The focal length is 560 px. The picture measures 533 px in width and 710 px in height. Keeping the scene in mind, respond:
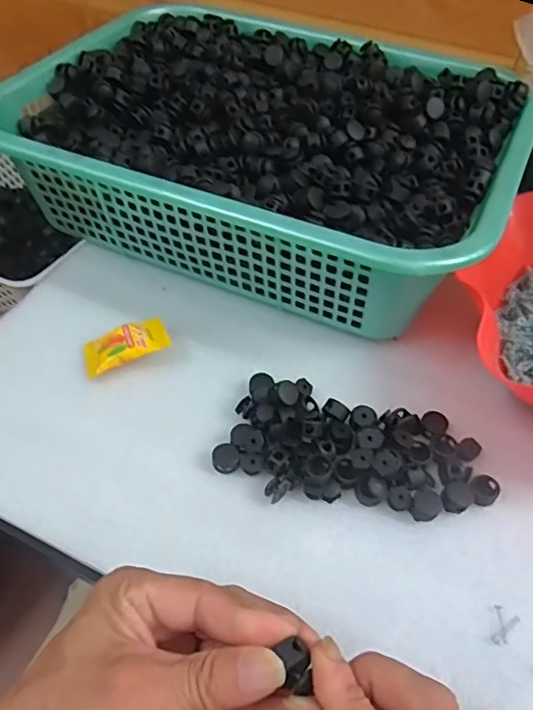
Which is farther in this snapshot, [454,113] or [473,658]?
[454,113]

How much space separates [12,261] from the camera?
2.262 ft

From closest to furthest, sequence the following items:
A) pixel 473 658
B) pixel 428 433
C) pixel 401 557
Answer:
1. pixel 473 658
2. pixel 401 557
3. pixel 428 433

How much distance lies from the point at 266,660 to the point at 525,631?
0.157 m

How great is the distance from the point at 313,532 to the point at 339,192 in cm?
23.2

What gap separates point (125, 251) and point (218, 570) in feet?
0.898

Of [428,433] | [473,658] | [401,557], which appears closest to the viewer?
[473,658]

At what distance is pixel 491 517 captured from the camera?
32.8 centimetres

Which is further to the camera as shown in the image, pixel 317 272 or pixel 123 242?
pixel 123 242

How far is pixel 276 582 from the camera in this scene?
30.2 cm

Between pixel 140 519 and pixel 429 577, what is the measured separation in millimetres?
167

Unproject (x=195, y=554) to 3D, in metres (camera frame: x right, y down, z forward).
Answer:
(-0.041, 0.113, 0.311)

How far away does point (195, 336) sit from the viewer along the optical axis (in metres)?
0.414

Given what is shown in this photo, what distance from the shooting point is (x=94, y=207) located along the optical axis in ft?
1.417

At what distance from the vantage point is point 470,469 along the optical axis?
33.8cm

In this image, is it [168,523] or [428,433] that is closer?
[168,523]

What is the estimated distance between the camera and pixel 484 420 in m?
0.367

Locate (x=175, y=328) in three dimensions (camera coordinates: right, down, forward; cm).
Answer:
(-6.7, -1.9, 41.6)

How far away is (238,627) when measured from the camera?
219 mm

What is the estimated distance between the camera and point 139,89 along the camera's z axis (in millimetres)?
487

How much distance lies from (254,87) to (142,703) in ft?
1.511

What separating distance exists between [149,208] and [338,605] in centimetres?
28.5

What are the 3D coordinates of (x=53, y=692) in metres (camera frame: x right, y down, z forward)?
(-0.082, 0.130, 0.207)
